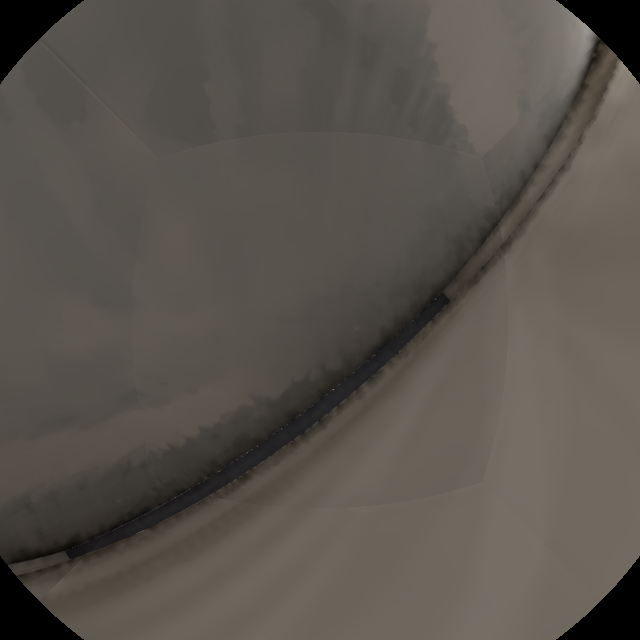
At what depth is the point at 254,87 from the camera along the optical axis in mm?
32

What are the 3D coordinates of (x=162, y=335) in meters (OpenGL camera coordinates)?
(-0.057, -0.006, -0.074)

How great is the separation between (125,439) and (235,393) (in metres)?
0.097

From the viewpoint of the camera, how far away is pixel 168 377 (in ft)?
0.315

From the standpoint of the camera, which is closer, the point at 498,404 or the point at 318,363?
the point at 498,404

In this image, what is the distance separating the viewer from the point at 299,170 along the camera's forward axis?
0.201ft

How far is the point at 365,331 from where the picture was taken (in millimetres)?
382

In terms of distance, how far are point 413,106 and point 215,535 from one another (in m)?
0.232

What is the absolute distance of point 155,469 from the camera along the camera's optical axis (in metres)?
0.201

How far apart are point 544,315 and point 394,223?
0.344 feet

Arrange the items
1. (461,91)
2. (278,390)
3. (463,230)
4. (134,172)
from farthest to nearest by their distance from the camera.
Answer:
1. (463,230)
2. (278,390)
3. (461,91)
4. (134,172)

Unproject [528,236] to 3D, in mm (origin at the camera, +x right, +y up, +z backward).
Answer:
(256, 102, -202)

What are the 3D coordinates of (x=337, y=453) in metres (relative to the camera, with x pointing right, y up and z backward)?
(0.010, -0.080, -0.128)

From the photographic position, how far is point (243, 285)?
88mm

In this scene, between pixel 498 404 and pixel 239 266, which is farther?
pixel 239 266

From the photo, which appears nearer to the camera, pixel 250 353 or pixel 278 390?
pixel 250 353

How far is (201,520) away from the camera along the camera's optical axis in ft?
0.587

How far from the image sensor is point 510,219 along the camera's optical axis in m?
0.784

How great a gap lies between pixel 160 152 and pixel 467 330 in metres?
0.179

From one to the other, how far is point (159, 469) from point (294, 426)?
894 millimetres

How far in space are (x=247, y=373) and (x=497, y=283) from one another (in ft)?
0.761

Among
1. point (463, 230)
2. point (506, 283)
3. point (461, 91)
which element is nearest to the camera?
point (461, 91)

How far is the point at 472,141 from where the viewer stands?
0.347 ft
